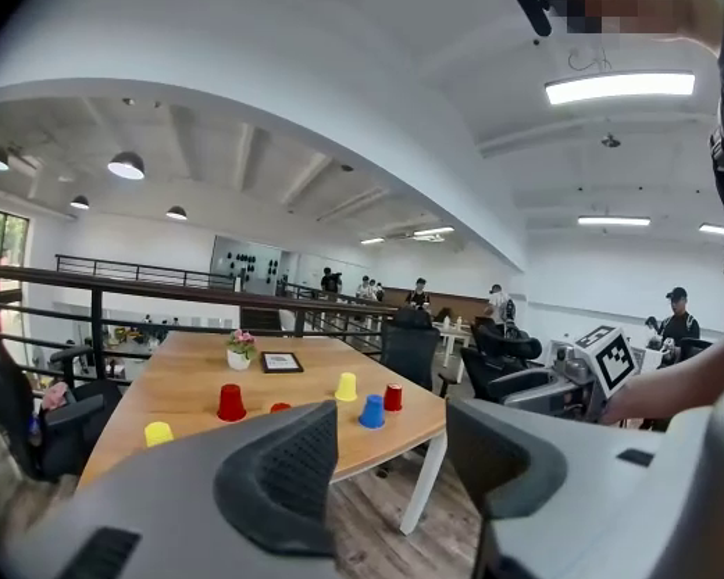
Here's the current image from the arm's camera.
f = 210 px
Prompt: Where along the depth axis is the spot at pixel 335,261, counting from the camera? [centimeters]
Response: The spot at pixel 335,261 sits about 591.5cm away.

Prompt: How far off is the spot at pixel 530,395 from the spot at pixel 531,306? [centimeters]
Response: About 488.2cm.

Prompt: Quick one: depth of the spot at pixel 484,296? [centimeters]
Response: Around 443.3cm.

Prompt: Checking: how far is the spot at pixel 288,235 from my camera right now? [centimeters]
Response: Roughly 609.6cm.

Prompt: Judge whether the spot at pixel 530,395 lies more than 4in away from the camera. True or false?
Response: true

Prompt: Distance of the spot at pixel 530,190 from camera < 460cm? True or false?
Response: true

